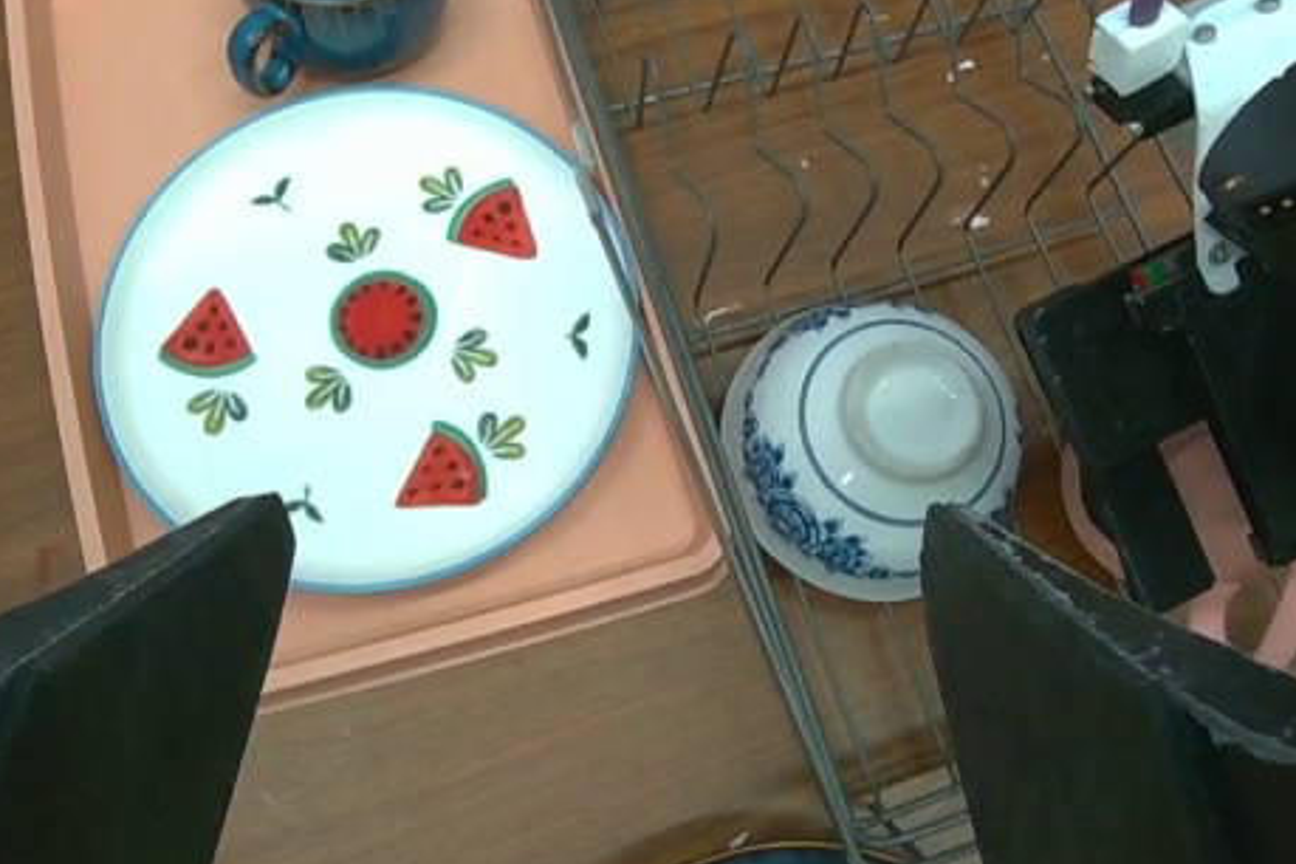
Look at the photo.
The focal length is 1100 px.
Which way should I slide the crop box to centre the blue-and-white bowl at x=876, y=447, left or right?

right

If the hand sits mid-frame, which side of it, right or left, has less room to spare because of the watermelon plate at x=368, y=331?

left

